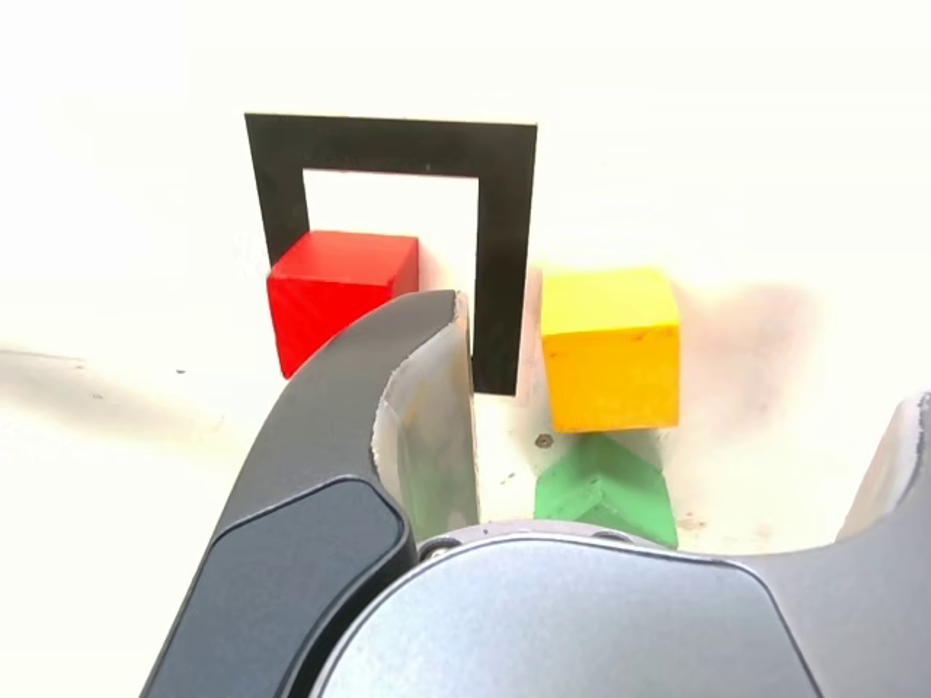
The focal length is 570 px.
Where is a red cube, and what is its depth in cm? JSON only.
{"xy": [342, 291], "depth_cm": 17.2}
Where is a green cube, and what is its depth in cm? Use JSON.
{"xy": [605, 489], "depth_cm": 21.1}
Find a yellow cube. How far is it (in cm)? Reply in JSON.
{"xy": [611, 349], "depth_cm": 17.3}
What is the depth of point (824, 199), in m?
0.177
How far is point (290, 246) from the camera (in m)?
0.212
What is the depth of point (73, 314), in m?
0.245
